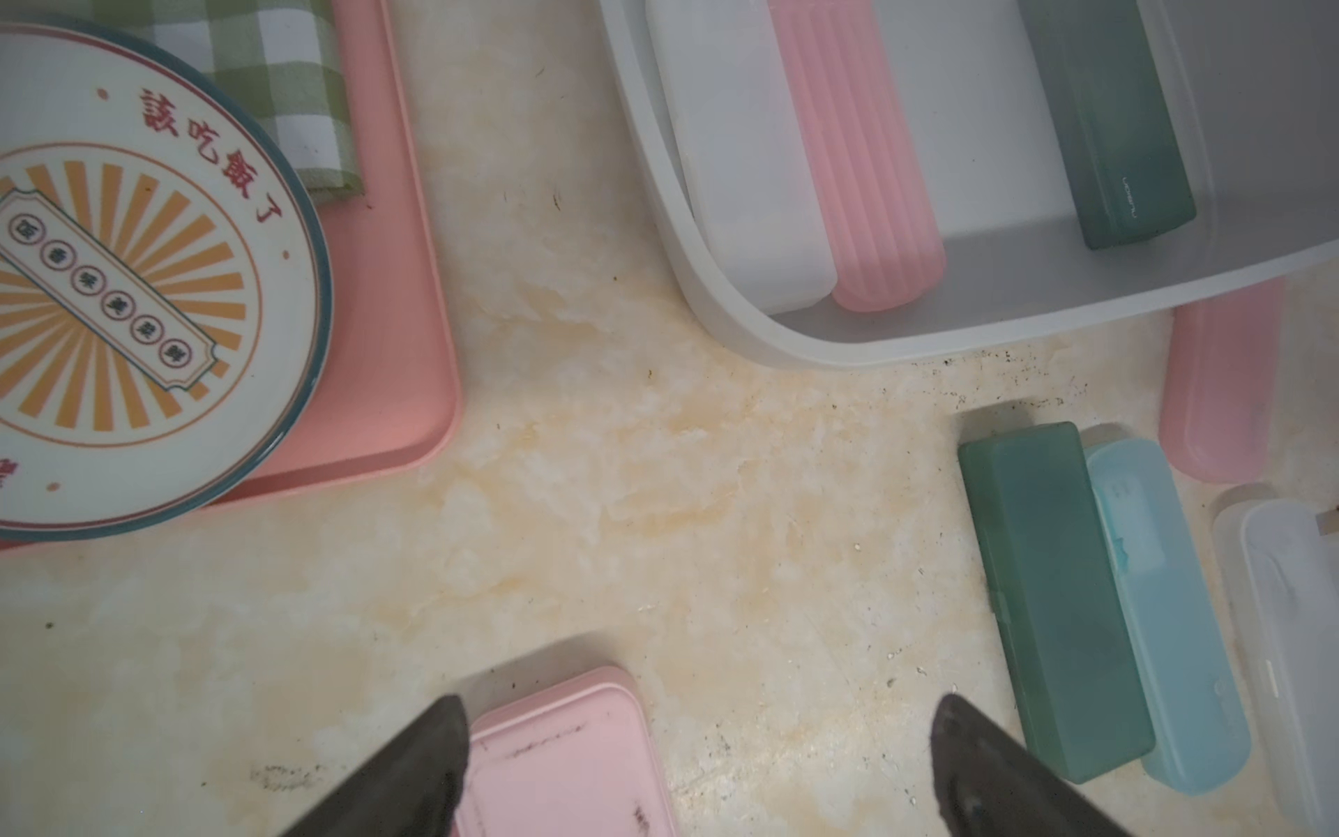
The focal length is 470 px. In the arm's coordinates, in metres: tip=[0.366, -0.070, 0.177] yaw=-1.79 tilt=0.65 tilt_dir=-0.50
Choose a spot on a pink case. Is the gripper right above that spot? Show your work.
Pink case: pixel (876, 207)
Spot straight below the gripper: (621, 586)
Error right in the image: about 0.148 m
Error up in the image: about 0.207 m
Image right, in the arm's axes = (cos(yaw), sin(yaw)) = (cos(-1.79), sin(-1.79)) = (-0.217, -0.976)
Image up, in the arm's axes = (-sin(yaw), cos(yaw)) = (0.976, -0.217)
Move = error right * image right + error up * image up = 0.148 * (-0.217, -0.976) + 0.207 * (0.976, -0.217) = (0.170, -0.189) m
Target = tip + move = (0.366, -0.070) + (0.170, -0.189) = (0.536, -0.259) m
Distance to move = sqrt(0.170^2 + (-0.189)^2) = 0.254 m
Lined up (within 0.02 m)? 0.254 >= 0.02, so no
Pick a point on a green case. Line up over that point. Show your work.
Green case: pixel (1025, 472)
Spot straight below the gripper: (621, 586)
Error right in the image: about 0.242 m
Error up in the image: about 0.059 m
Image right, in the arm's axes = (cos(yaw), sin(yaw)) = (cos(-1.79), sin(-1.79)) = (-0.217, -0.976)
Image up, in the arm's axes = (-sin(yaw), cos(yaw)) = (0.976, -0.217)
Move = error right * image right + error up * image up = 0.242 * (-0.217, -0.976) + 0.059 * (0.976, -0.217) = (0.005, -0.249) m
Target = tip + move = (0.366, -0.070) + (0.005, -0.249) = (0.371, -0.319) m
Distance to move = sqrt(0.005^2 + (-0.249)^2) = 0.249 m
Already lined up (within 0.02 m)? 0.249 >= 0.02, so no
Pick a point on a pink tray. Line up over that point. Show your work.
Pink tray: pixel (379, 420)
Spot straight below the gripper: (621, 586)
Error right in the image: about -0.125 m
Error up in the image: about 0.082 m
Image right, in the arm's axes = (cos(yaw), sin(yaw)) = (cos(-1.79), sin(-1.79)) = (-0.217, -0.976)
Image up, in the arm's axes = (-sin(yaw), cos(yaw)) = (0.976, -0.217)
Move = error right * image right + error up * image up = -0.125 * (-0.217, -0.976) + 0.082 * (0.976, -0.217) = (0.107, 0.104) m
Target = tip + move = (0.366, -0.070) + (0.107, 0.104) = (0.473, 0.034) m
Distance to move = sqrt(0.107^2 + 0.104^2) = 0.149 m
Already lined up (within 0.02 m)? 0.149 >= 0.02, so no
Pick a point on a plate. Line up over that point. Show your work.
Plate: pixel (164, 263)
Spot straight below the gripper: (621, 586)
Error right in the image: about -0.211 m
Error up in the image: about 0.144 m
Image right, in the arm's axes = (cos(yaw), sin(yaw)) = (cos(-1.79), sin(-1.79)) = (-0.217, -0.976)
Image up, in the arm's axes = (-sin(yaw), cos(yaw)) = (0.976, -0.217)
Move = error right * image right + error up * image up = -0.211 * (-0.217, -0.976) + 0.144 * (0.976, -0.217) = (0.186, 0.175) m
Target = tip + move = (0.366, -0.070) + (0.186, 0.175) = (0.552, 0.105) m
Distance to move = sqrt(0.186^2 + 0.175^2) = 0.255 m
Already lined up (within 0.02 m)? 0.255 >= 0.02, so no
